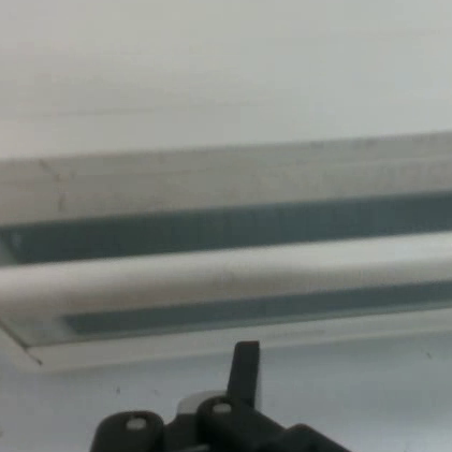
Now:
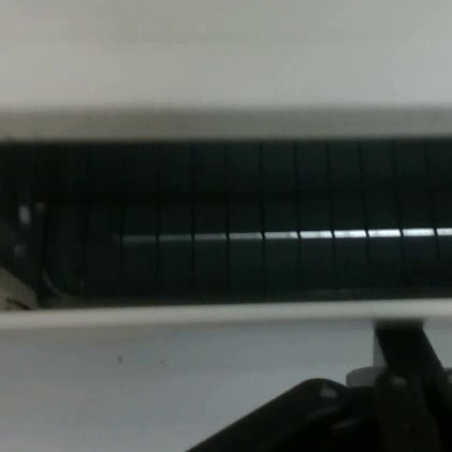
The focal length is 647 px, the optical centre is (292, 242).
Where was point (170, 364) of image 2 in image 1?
[164, 388]
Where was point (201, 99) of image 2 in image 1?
[183, 145]
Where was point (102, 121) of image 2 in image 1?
[123, 162]
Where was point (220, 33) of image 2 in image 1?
[193, 106]
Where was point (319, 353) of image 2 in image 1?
[288, 371]
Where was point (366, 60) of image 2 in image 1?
[284, 117]
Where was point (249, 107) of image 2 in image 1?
[213, 148]
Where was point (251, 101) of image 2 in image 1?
[214, 144]
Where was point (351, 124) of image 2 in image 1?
[277, 155]
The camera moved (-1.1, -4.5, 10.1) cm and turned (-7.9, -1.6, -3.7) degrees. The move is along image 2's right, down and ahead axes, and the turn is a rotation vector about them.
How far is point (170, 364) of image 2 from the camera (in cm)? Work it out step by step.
Match in image 1: (164, 388)
Lens distortion: small
With the camera's turn undone = (164, 388) rotated by (7.9, 1.6, 3.7) degrees = (179, 288)
Disparity in y = 288 - 364 = -76 px
Pixels from centre = 288 - 242 = 46 px
Depth = (focal length × move down - pixels from centre × move ahead) / disparity = (647 × (-4.5) - 46 × 10.1) / (-76) = (-2911.5 - 464.6) / (-76) = -3376.1 / (-76) = 44.4 cm
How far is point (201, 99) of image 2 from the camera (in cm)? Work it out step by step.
Match in image 1: (183, 145)
Lens distortion: small
With the camera's turn undone = (183, 145) rotated by (7.9, 1.6, 3.7) degrees = (208, 45)
Disparity in y = 45 - 99 = -54 px
Pixels from centre = 45 - 242 = -197 px
Depth = (focal length × move down - pixels from centre × move ahead) / disparity = (647 × (-4.5) - (-197) × 10.1) / (-54) = (-2911.5 - (-1989.7)) / (-54) = -921.8 / (-54) = 17.1 cm
